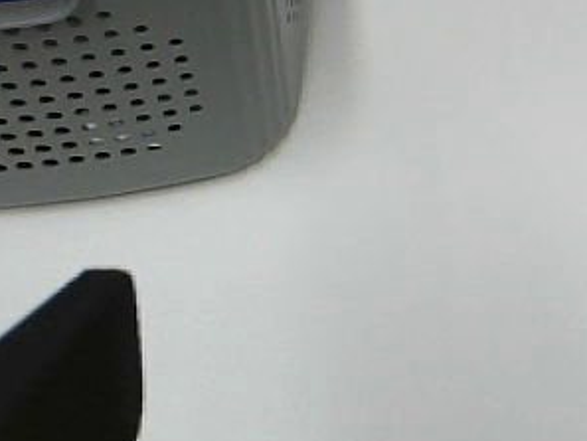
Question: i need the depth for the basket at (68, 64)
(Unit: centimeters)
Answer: About 35.9cm from the camera.

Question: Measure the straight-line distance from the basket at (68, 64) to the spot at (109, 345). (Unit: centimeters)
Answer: I'd say 26.3cm.

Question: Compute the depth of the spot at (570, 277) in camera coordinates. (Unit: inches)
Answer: Looks like 15.8in.

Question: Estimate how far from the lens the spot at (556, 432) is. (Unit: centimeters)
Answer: It's about 37.1cm away.

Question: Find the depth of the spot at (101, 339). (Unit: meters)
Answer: Roughly 0.110m from the viewpoint.

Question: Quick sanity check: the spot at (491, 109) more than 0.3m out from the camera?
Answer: yes

